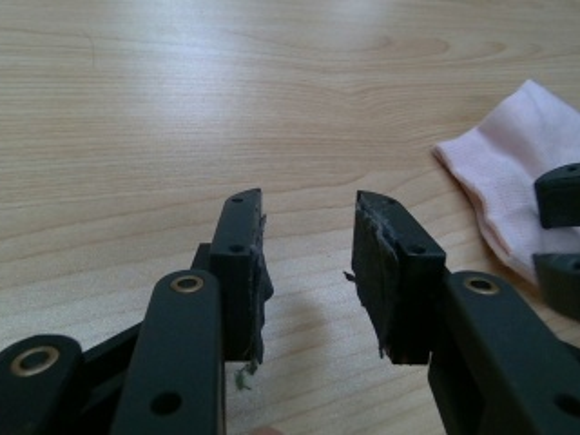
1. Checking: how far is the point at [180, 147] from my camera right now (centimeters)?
13.6 cm.
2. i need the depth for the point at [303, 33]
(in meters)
0.205 m.
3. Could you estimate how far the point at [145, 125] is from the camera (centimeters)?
13.7 cm.
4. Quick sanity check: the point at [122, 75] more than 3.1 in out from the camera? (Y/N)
Y.
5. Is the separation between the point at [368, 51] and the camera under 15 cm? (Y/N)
N.
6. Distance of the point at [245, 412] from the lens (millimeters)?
94 mm.
